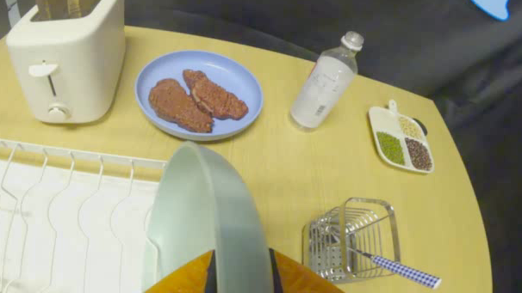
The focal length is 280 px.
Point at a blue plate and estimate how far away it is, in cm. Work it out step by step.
Position in the image: (225, 71)
Endpoints: (136, 96), (263, 96)
Span in the image = 263 − 136 = 127 px
Actual span ≈ 20.5 cm
Depth = focal length × actual span ÷ span in the image = 280 × 20.5 ÷ 127 = 45.2 cm
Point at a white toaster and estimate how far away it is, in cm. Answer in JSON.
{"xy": [67, 50], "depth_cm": 24.9}
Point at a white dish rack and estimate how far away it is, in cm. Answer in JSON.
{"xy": [21, 252], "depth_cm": 22.4}
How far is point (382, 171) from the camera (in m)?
0.46
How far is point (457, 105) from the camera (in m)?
0.72
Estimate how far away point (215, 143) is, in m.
0.41
